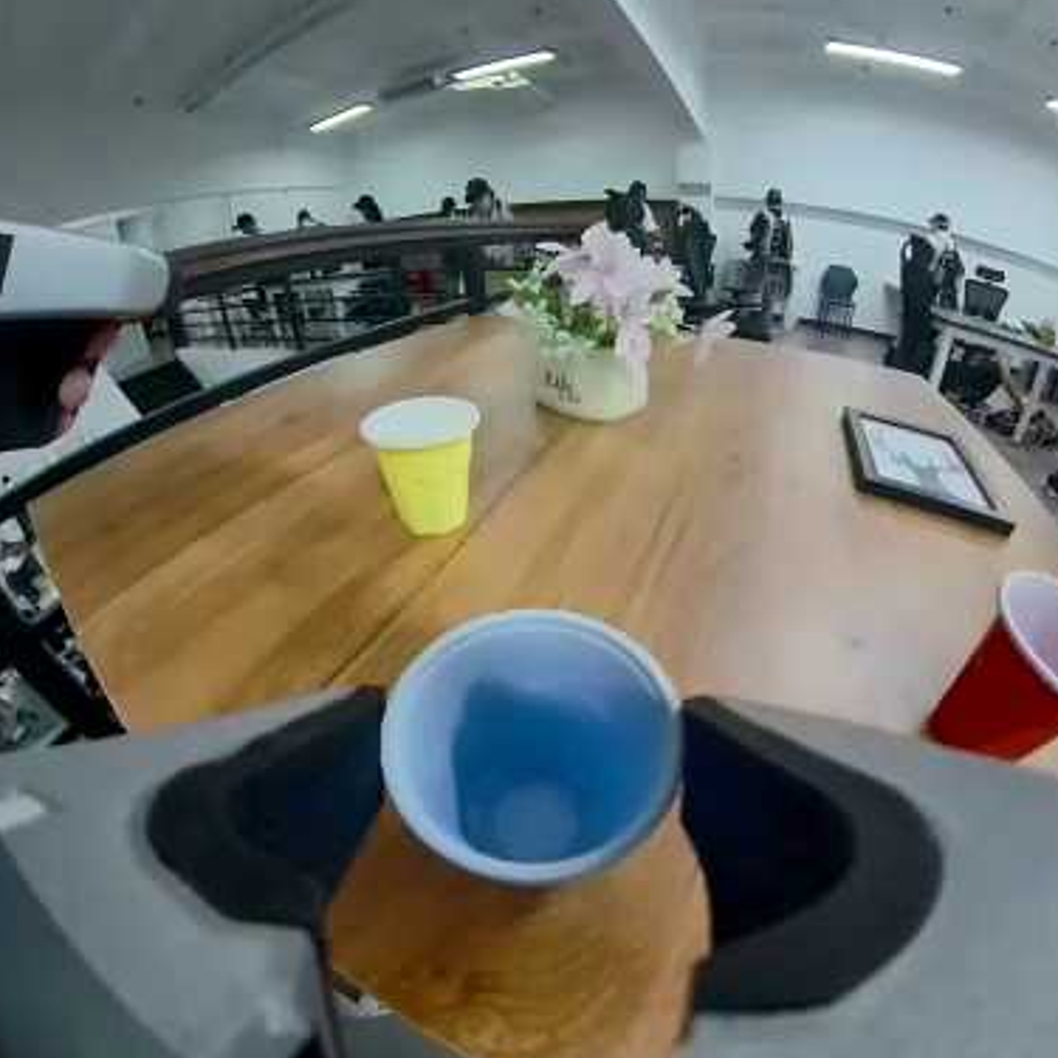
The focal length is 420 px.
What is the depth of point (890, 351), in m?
2.05
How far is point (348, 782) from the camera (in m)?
0.07
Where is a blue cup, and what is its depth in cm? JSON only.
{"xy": [529, 734], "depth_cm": 10.9}
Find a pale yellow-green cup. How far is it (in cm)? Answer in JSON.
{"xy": [435, 495], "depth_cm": 26.9}
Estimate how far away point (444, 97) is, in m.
4.67
